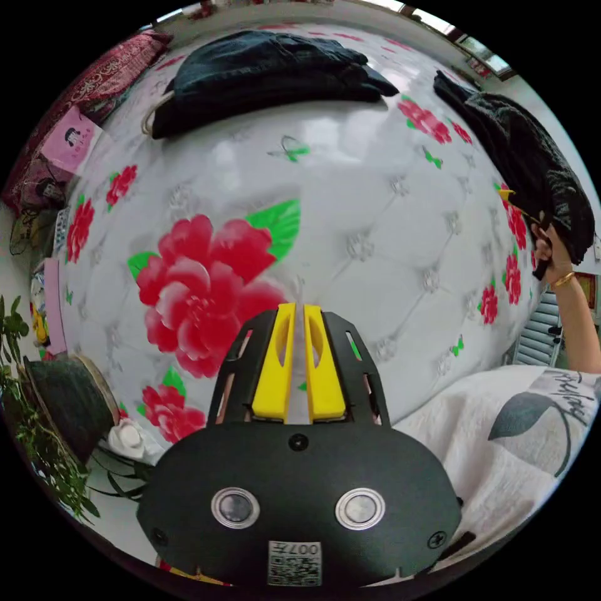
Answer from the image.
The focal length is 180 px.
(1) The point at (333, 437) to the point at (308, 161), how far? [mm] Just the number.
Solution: 234
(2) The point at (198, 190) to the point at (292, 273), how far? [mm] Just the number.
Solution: 147
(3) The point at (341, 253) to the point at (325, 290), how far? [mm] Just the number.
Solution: 41
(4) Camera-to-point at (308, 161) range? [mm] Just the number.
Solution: 159
